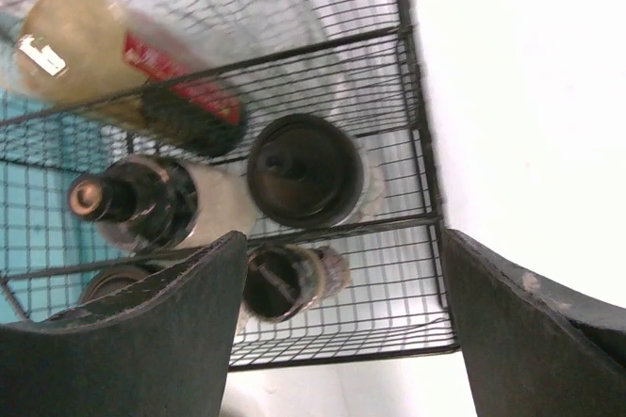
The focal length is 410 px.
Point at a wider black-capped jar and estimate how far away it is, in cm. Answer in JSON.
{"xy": [305, 171], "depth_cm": 20.7}
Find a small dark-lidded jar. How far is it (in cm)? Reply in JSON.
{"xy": [287, 280], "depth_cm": 21.1}
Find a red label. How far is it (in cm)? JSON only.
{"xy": [151, 60], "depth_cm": 21.2}
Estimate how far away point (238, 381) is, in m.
0.35
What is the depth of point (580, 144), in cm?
31.8
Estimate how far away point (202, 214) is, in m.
0.25
